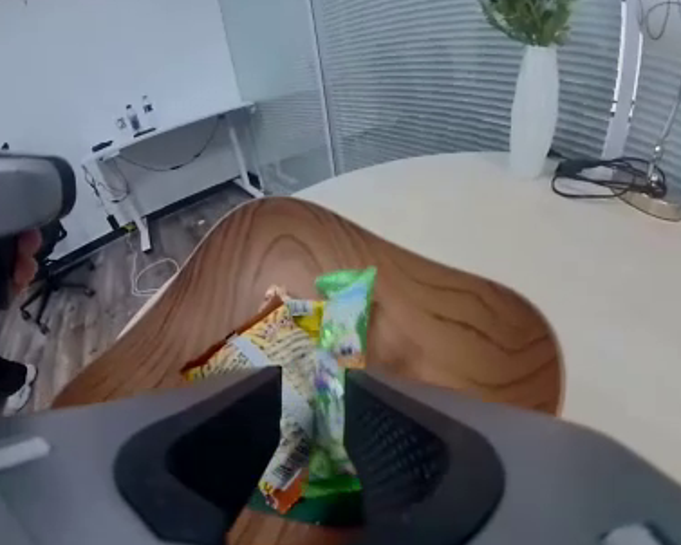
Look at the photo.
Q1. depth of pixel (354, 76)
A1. Maybe 89.5 centimetres.

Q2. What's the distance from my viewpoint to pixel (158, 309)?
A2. I'd estimate 17.8 centimetres.

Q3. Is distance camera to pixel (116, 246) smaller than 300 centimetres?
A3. Yes

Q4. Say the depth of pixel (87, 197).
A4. I'd say 146.7 centimetres.

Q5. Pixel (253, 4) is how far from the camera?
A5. Depth: 101.5 centimetres.

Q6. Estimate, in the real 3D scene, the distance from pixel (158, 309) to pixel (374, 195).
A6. ~33.3 centimetres

